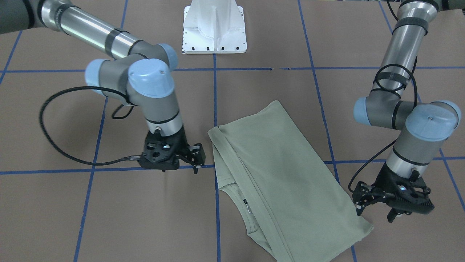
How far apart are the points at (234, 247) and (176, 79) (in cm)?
63.4
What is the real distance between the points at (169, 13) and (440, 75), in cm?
118.9
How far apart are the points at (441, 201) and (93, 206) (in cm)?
110.7
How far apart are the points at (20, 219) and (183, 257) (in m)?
0.496
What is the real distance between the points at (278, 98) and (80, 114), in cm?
72.0
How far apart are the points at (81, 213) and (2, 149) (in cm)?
35.9
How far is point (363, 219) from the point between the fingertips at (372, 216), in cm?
10.2
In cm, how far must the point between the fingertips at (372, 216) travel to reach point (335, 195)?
12.7
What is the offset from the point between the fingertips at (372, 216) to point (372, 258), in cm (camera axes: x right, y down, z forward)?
3.2, 14.2, 6.1
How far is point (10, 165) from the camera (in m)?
0.807
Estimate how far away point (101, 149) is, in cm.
84.2
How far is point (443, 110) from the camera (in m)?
0.492
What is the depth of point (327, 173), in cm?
82.6
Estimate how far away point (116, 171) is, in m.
0.812
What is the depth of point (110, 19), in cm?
108.3
